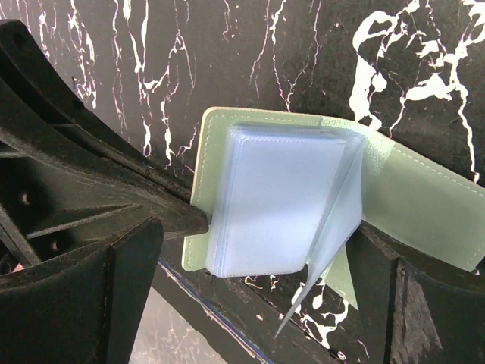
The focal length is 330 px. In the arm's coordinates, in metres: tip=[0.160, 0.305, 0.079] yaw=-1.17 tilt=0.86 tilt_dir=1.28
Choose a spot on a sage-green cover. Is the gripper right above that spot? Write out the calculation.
Sage-green cover: pixel (425, 205)
Going straight down, the gripper lands at: (296, 201)
Offset right in the image ≈ 0.055 m
Offset up in the image ≈ 0.004 m
Image right, in the arm's axes = (cos(yaw), sin(yaw)) = (cos(-1.17), sin(-1.17)) = (0.390, -0.921)
Image up, in the arm's axes = (-sin(yaw), cos(yaw)) = (0.921, 0.390)
Move = offset right * image right + offset up * image up = 0.055 * (0.390, -0.921) + 0.004 * (0.921, 0.390) = (0.025, -0.049) m
New position = tip + move = (0.160, 0.305) + (0.025, -0.049) = (0.185, 0.256) m
Distance to move = sqrt(0.025^2 + (-0.049)^2) = 0.055 m
Lined up (within 0.02 m)? 0.055 >= 0.02, so no
